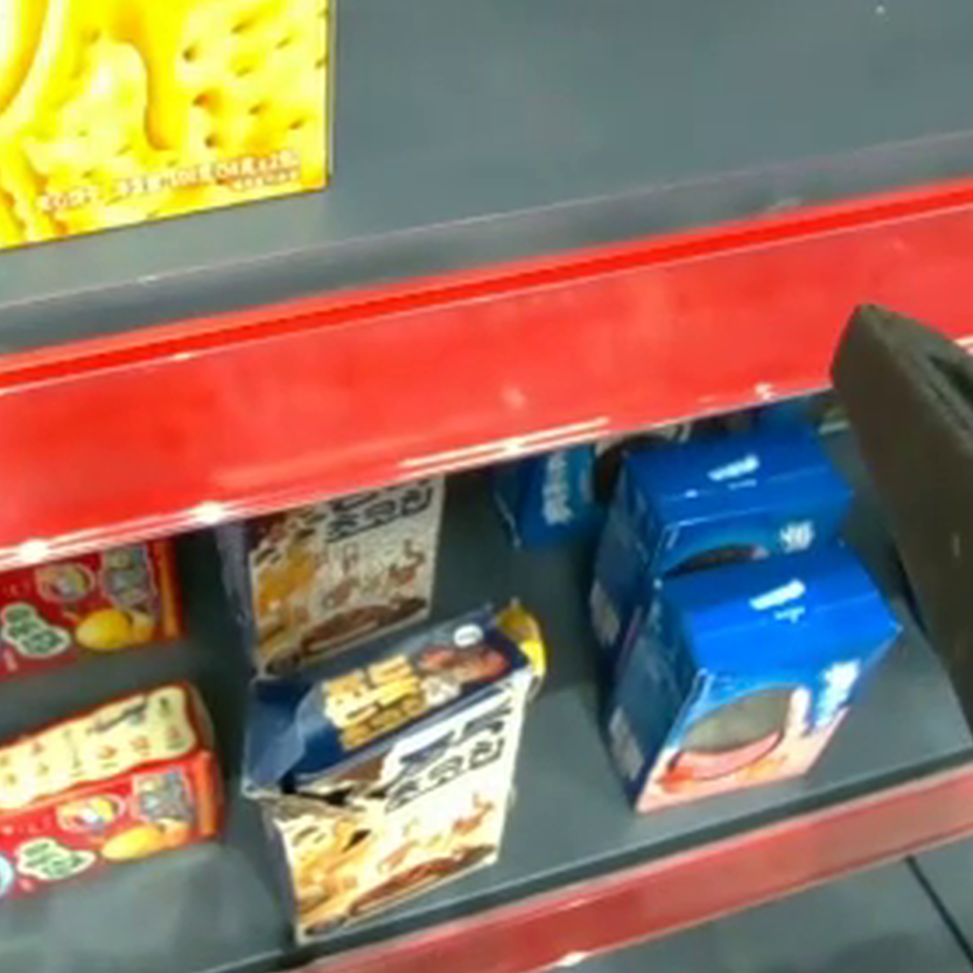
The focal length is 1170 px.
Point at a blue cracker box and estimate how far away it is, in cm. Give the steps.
Position in the image: (764, 635)
Opposite edges: (611, 705), (894, 639)
Apparent size = sqrt((894 - 611)^2 + (705 - 639)^2) = 291 px
True size ≈ 12.8 cm
Distance from the camera = focal length * true size / apparent size = 1170 * 12.8 / 291 = 51.5 cm
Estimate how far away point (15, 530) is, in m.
0.211
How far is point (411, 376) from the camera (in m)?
0.219
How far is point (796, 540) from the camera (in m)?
0.529
